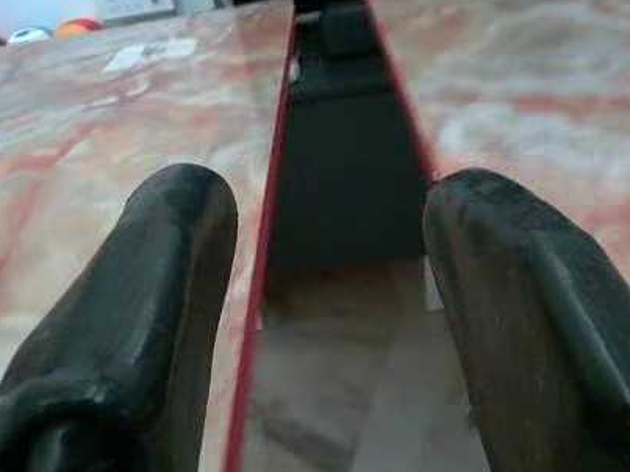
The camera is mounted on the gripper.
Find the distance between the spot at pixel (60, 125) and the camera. Roughly 511 millimeters
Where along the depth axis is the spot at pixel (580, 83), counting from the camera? Roughly 407 millimeters
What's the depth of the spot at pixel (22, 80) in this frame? Roughly 686 millimeters
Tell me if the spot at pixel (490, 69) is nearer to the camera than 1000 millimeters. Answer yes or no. Yes
